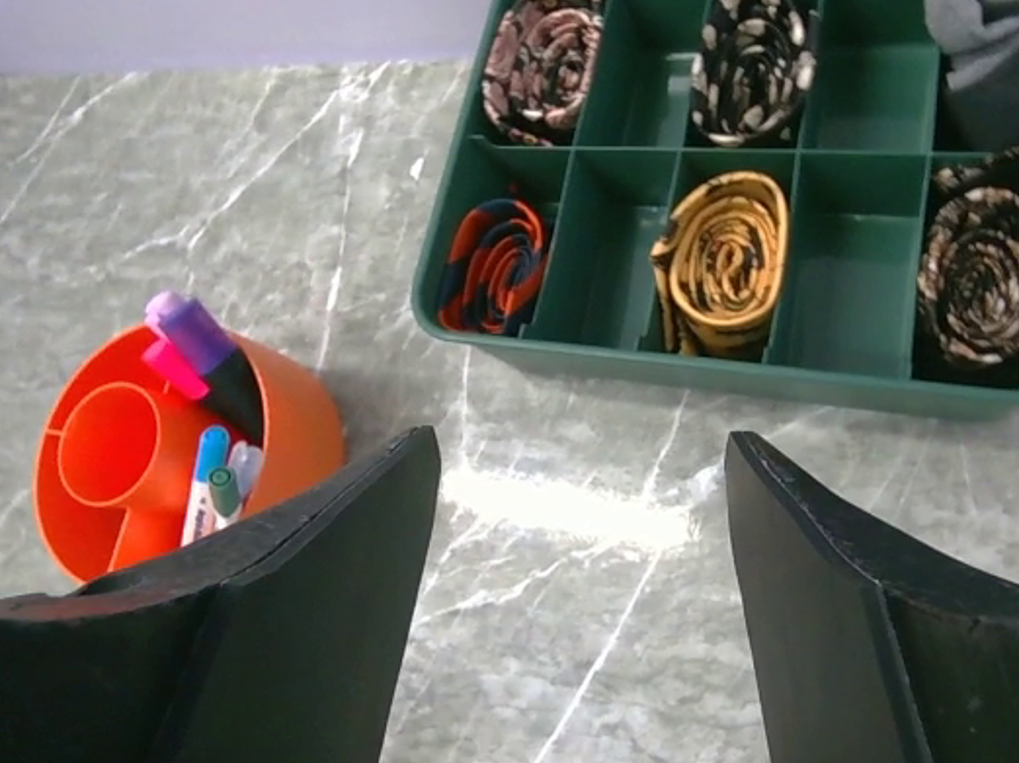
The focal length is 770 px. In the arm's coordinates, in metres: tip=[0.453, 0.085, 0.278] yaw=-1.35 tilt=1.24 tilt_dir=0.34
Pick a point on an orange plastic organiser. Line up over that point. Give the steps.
Orange plastic organiser: pixel (96, 533)
Going straight down, the gripper lands at: (764, 560)
Error right in the image ~ -0.360 m
Error up in the image ~ 0.013 m
Image right, in the arm's axes = (cos(yaw), sin(yaw)) = (cos(-1.35), sin(-1.35)) = (0.219, -0.976)
Image up, in the arm's axes = (-sin(yaw), cos(yaw)) = (0.976, 0.219)
Move = error right * image right + error up * image up = -0.360 * (0.219, -0.976) + 0.013 * (0.976, 0.219) = (-0.066, 0.354) m
Target = tip + move = (0.453, 0.085) + (-0.066, 0.354) = (0.387, 0.439) m
Length of the move = sqrt((-0.066)**2 + 0.354**2) = 0.360 m
Lined up already (within 0.02 m)? 0.360 >= 0.02, so no
